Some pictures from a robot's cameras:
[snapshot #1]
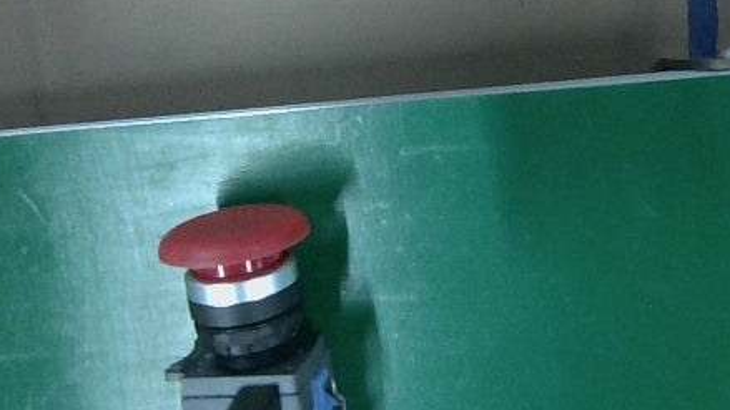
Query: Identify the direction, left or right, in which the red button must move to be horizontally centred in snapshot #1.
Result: Right.
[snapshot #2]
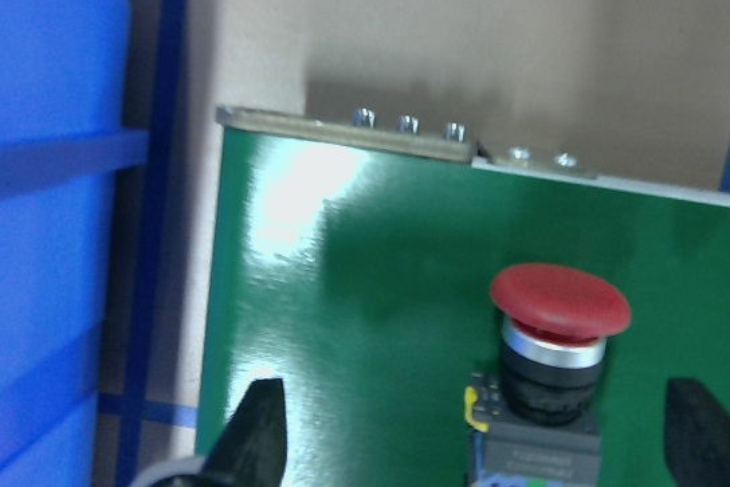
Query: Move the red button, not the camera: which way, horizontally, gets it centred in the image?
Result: Left.
